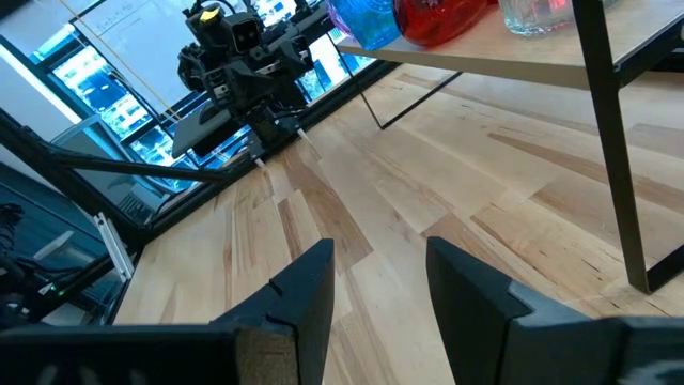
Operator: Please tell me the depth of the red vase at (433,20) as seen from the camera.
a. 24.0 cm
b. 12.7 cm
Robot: a
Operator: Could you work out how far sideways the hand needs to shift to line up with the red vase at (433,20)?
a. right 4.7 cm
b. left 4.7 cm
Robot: a
